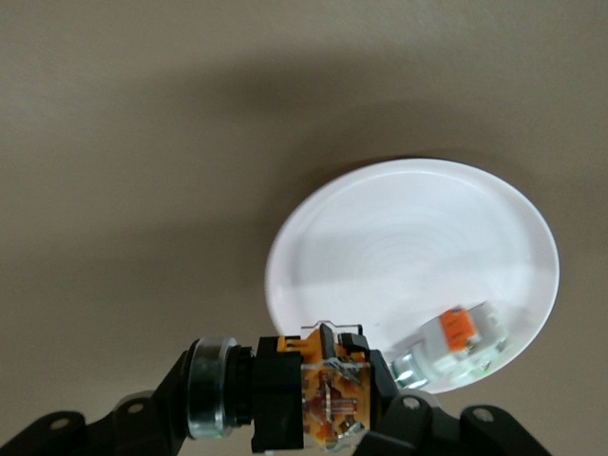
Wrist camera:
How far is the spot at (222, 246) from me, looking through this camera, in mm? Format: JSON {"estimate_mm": 261}
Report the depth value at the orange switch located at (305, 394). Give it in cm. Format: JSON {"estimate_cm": 12.7}
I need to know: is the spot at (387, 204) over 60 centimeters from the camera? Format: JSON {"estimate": false}
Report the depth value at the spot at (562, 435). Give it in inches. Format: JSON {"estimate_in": 12.2}
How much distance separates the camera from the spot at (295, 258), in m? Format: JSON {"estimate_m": 0.250}
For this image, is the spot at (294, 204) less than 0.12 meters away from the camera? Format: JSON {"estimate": false}
